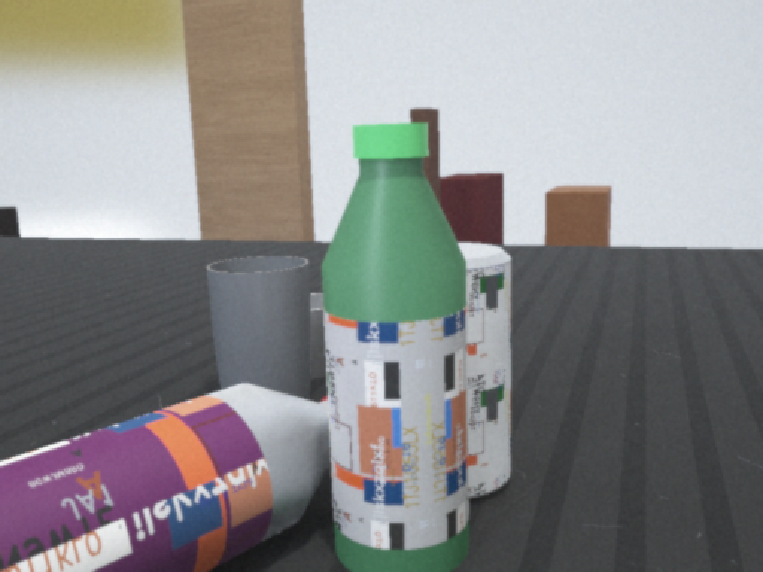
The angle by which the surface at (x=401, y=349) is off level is 90°.
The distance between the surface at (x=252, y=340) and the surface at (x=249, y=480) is 0.19 m.
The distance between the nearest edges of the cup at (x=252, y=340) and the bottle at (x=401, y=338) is 0.15 m.
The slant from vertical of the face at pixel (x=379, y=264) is 25°.
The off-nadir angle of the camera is 79°.
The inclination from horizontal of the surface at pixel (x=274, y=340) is 88°.
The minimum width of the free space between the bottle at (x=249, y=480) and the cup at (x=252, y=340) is 0.10 m.
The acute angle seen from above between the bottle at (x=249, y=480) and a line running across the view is 48°.
